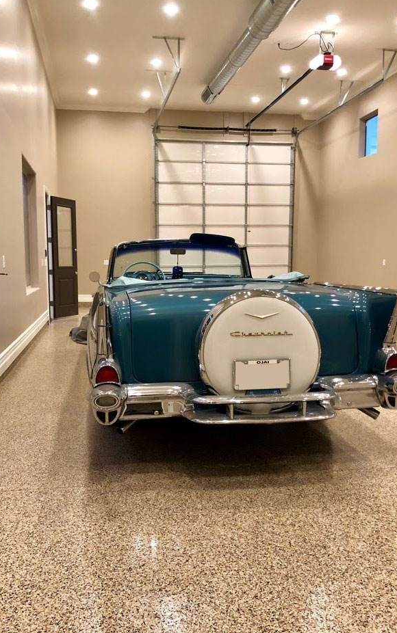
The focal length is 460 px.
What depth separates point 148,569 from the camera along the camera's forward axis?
1.53 m

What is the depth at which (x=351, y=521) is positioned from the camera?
1825 millimetres

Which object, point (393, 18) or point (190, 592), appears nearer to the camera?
point (190, 592)

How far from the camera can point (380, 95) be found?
32.4 feet

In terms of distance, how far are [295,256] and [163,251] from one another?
366 inches

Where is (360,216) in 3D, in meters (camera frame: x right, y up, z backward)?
(3.78, 2.34, -10.78)

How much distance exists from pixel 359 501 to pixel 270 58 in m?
8.96

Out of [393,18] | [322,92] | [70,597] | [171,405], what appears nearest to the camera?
[70,597]

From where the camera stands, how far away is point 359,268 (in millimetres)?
10858

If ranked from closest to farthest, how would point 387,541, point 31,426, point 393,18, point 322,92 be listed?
1. point 387,541
2. point 31,426
3. point 393,18
4. point 322,92

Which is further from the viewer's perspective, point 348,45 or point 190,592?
point 348,45

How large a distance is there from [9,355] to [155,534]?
3.36 meters

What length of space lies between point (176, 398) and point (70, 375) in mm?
2513

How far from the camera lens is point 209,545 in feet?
5.46

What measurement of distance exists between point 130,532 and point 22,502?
56 cm

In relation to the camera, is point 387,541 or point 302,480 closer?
point 387,541

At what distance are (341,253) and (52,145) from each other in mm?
7332

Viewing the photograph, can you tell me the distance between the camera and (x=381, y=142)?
9791 mm

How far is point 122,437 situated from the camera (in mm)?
2741

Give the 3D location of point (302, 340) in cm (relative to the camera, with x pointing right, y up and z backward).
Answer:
(48, -11, -211)

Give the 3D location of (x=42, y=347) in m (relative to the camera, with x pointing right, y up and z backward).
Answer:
(-2.02, -0.40, -5.97)

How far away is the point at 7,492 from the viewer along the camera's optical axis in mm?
2086

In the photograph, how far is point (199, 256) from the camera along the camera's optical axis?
13.4ft
